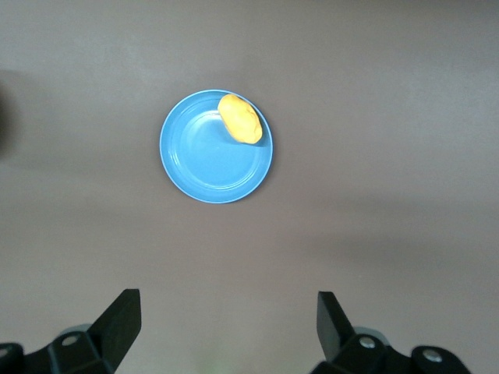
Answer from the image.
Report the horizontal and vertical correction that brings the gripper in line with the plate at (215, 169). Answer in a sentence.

Shift it 52 millimetres left and 48 millimetres up.

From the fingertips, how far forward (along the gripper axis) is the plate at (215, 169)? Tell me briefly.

About 403 millimetres, forward only.

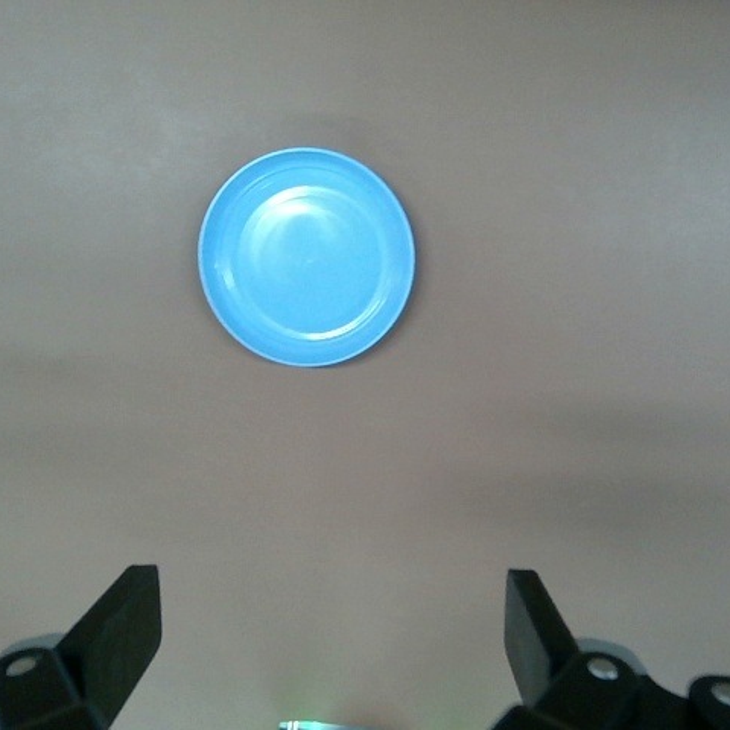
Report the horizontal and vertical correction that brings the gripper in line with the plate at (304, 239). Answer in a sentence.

Shift it 55 millimetres left and 134 millimetres up.

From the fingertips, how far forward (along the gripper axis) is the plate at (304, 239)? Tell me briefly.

About 415 millimetres, forward only.

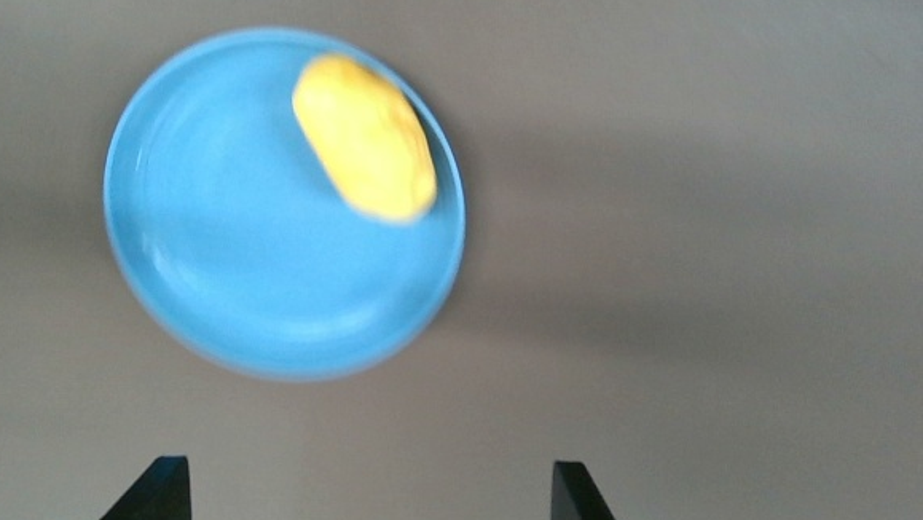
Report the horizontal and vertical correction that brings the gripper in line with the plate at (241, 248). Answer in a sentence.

Shift it 92 millimetres left and 37 millimetres up.

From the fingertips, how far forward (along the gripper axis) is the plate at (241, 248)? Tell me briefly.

About 210 millimetres, forward only.

